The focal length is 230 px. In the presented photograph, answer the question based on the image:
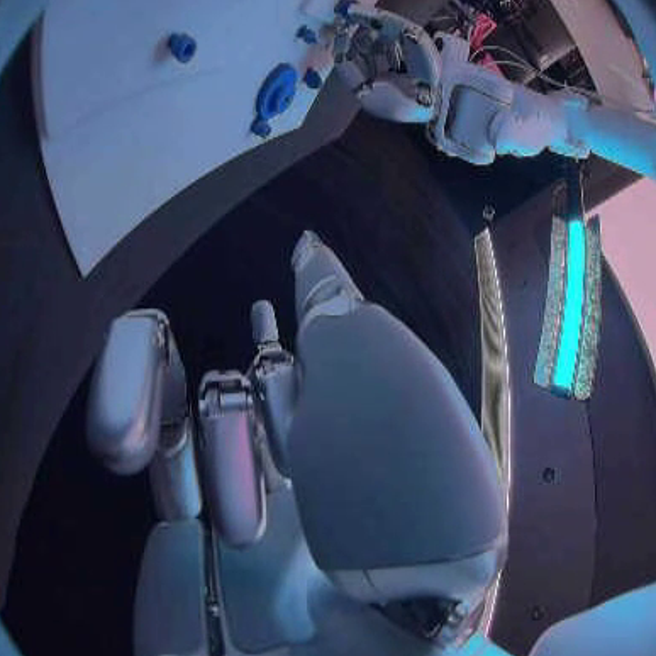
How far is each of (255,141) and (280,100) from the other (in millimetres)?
71

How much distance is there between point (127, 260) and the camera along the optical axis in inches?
7.44

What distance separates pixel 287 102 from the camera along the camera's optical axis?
0.227m

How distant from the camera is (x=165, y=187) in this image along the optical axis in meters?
0.176

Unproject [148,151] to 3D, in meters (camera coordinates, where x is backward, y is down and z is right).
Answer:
(-0.128, -0.113, -0.139)

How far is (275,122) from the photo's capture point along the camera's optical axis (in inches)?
11.25

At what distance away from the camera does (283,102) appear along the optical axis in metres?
0.223

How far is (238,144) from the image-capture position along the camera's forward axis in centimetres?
24.4

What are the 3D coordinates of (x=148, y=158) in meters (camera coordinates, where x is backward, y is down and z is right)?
(-0.133, -0.111, -0.142)

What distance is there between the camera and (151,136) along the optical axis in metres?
0.121

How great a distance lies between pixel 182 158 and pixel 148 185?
1.56 inches

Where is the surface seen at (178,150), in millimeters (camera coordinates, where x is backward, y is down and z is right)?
(-160, -131, -133)

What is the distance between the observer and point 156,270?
261mm

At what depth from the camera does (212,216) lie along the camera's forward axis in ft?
1.083
